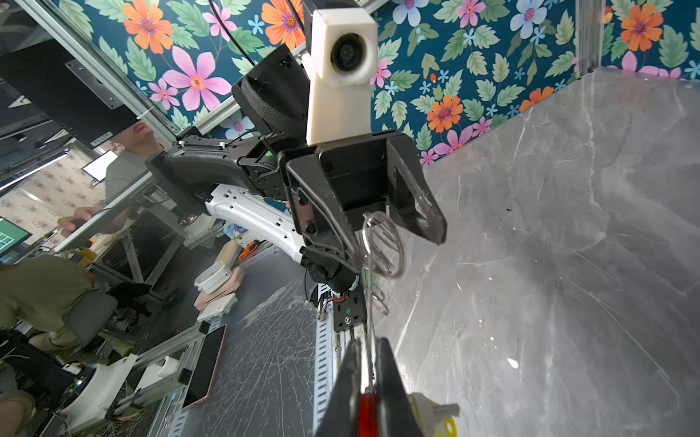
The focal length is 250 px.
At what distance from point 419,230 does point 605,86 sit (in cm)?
71.6

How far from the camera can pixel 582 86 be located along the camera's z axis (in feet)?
1.989

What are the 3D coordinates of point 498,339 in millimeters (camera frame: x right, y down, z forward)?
(186, 171, 349)

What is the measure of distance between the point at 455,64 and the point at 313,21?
0.627 metres

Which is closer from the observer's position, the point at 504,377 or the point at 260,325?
the point at 504,377

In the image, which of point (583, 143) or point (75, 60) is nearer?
point (583, 143)

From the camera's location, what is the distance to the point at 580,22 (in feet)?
2.003

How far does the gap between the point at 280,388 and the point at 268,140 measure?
44.5 cm

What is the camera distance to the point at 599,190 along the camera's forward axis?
415mm

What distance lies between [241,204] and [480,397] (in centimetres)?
45.9

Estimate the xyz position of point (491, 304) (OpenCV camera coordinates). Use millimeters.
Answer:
(193, 138, 384)

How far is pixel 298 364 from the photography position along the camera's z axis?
479mm

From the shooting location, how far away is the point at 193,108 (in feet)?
1.995

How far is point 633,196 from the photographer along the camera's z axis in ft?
1.256

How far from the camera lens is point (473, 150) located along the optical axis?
649 mm

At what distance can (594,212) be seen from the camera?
396 mm

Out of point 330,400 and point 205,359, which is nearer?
point 330,400

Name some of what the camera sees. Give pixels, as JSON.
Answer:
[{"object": "small ring", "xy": [382, 246]}]
